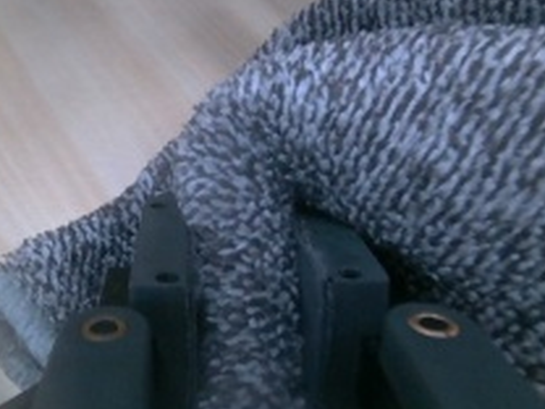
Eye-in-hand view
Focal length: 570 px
Which one's further back, pixel <14, 66> or pixel <276, 216>? Answer in a sentence. Comparing how far pixel <14, 66> and pixel <276, 216> are from the camera, the farther is pixel <14, 66>.
Give the pixel coordinates of the grey cloth. <470, 127>
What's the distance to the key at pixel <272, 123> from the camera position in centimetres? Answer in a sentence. I can't spot any key.
